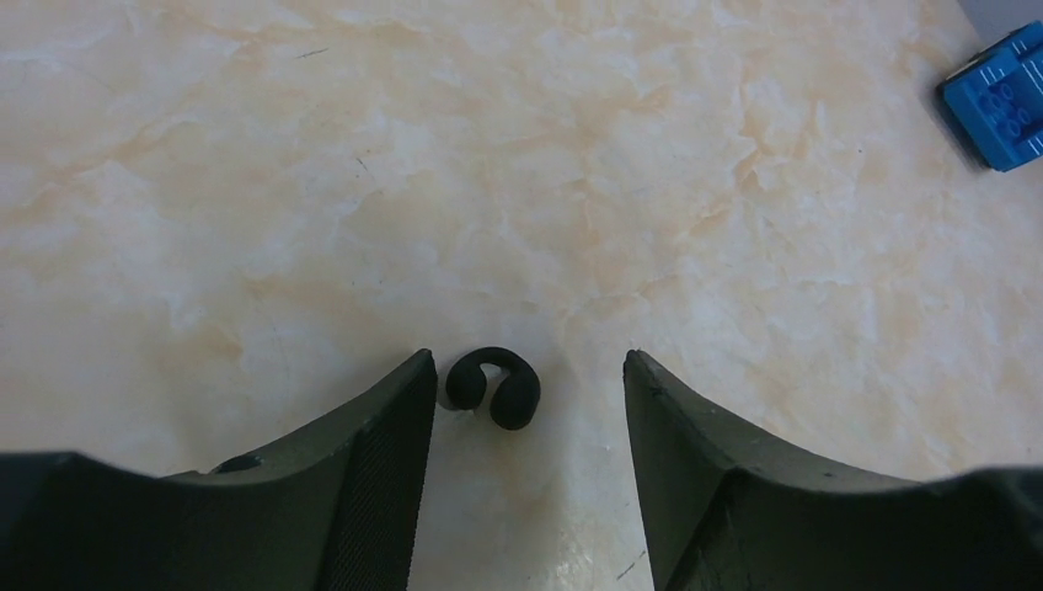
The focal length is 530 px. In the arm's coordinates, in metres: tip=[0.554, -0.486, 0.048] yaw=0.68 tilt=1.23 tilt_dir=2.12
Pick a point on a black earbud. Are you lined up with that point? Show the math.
Black earbud: pixel (496, 388)
Where the gripper would land if lowered vertically: (520, 370)
Error right in the image ≈ -0.005 m
Error up in the image ≈ -0.005 m
Image right, in the arm's axes = (cos(yaw), sin(yaw)) = (cos(0.68), sin(0.68)) = (0.778, 0.629)
Image up, in the arm's axes = (-sin(yaw), cos(yaw)) = (-0.629, 0.778)
Move = error right · image right + error up · image up = -0.005 · (0.778, 0.629) + (-0.005) · (-0.629, 0.778) = (-0.001, -0.007) m
Target = tip + move = (0.554, -0.486) + (-0.001, -0.007) = (0.553, -0.493) m
Length of the move = √((-0.001)² + (-0.007)²) = 0.007 m
Lined up (within 0.02 m)? 0.007 < 0.02, so yes
